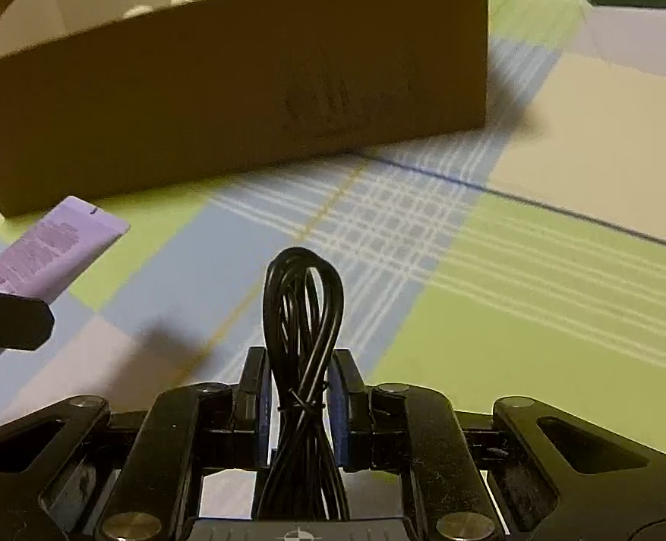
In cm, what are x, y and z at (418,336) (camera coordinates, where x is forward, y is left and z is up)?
(25.9, -3.9, -3.1)

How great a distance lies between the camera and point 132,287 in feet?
0.987

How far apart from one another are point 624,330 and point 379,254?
0.131 meters

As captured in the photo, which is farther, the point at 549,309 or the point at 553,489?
the point at 549,309

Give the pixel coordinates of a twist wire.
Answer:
(303, 347)

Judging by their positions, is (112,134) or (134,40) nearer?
(134,40)

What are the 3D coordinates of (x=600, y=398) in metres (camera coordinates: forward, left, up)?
(0.224, -0.116, -0.057)

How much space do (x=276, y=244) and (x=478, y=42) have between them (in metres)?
0.163

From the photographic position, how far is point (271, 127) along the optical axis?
32.9 centimetres

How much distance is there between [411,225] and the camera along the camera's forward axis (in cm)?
30.6

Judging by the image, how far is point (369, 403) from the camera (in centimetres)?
10.6

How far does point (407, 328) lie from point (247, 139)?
0.502 ft

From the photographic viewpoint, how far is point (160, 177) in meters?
0.348

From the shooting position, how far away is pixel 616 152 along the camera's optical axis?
317 millimetres

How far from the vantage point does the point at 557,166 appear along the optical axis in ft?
1.039

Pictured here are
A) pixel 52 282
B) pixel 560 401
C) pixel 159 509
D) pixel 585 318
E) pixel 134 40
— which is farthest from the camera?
pixel 134 40

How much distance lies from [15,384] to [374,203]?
22.2 centimetres

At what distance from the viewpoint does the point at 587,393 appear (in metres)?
0.226
